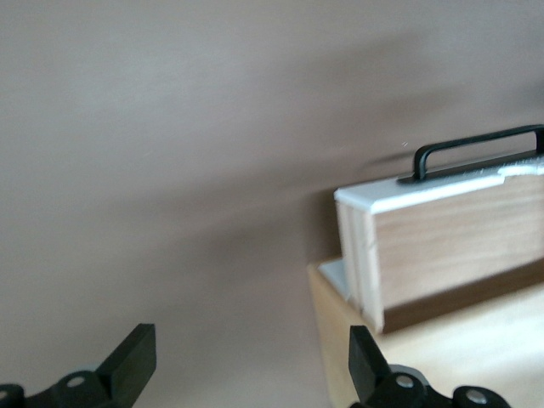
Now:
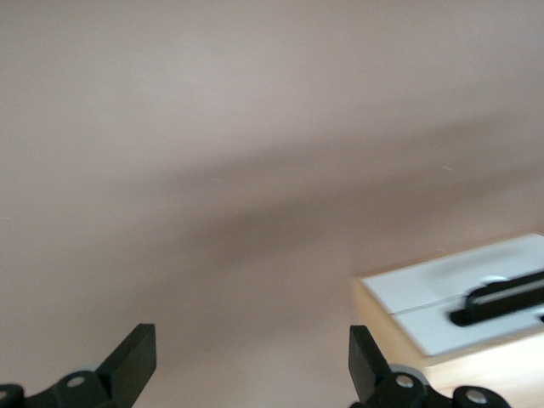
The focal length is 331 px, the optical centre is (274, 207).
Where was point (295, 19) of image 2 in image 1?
out of view
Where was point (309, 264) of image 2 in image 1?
[257, 254]
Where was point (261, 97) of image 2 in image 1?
[191, 64]
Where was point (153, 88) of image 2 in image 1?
[62, 51]
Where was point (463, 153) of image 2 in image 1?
[417, 130]
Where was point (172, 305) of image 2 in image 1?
[98, 305]
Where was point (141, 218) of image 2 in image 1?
[56, 204]
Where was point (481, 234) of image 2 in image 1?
hidden
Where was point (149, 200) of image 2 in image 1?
[64, 182]
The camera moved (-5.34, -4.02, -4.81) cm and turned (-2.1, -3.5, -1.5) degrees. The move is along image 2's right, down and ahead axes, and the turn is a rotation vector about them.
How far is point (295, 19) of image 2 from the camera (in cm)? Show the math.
Same point in image 1: out of view, so can't triangulate
Depth by eye ≈ 42.2 cm
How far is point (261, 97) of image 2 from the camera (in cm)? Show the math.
Same point in image 1: (191, 64)
Lens distortion: small
With the camera's turn undone = (191, 64) rotated by (2.1, 3.5, 1.5) degrees = (215, 49)
Disparity in y = 49 - 97 = -48 px
Pixels from centre = 49 - 207 = -158 px
Depth = (focal length × move down - pixels from centre × move ahead) / disparity = (331 × (-4.02) - (-158) × (-4.81)) / (-48) = (-1330.62 - 759.98) / (-48) = -2090.6 / (-48) = 43.6 cm
